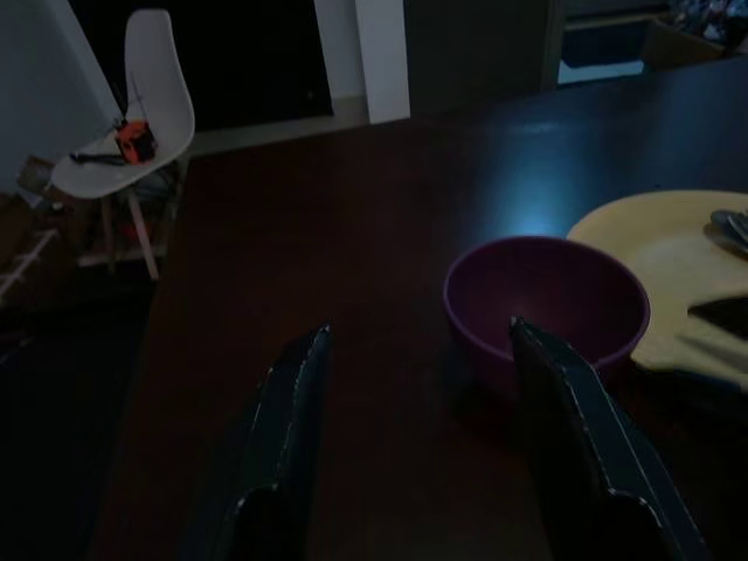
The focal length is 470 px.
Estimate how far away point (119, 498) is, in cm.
24.5
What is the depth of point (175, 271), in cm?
39.1
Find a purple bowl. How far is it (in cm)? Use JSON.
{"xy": [546, 285], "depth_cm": 28.1}
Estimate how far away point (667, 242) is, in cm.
34.5
